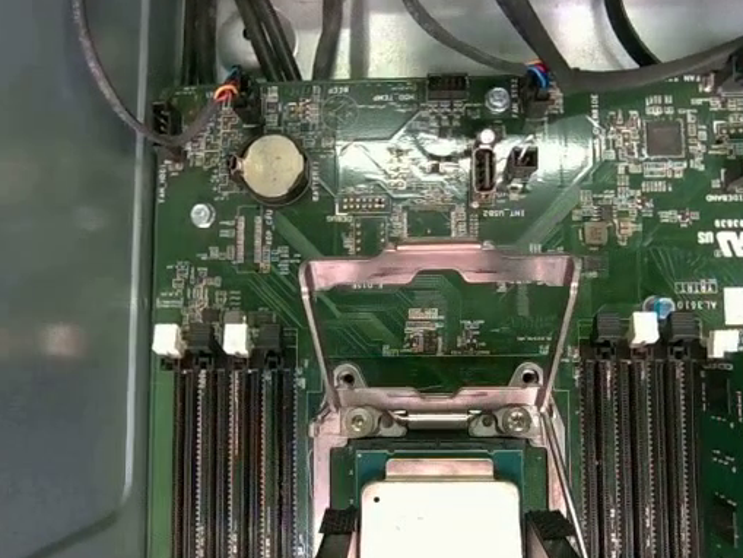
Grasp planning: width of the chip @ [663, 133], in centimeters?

1.2cm

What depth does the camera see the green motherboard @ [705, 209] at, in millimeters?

178mm

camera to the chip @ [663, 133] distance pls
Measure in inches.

7.1in

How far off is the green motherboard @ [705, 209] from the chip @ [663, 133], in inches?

1.1in

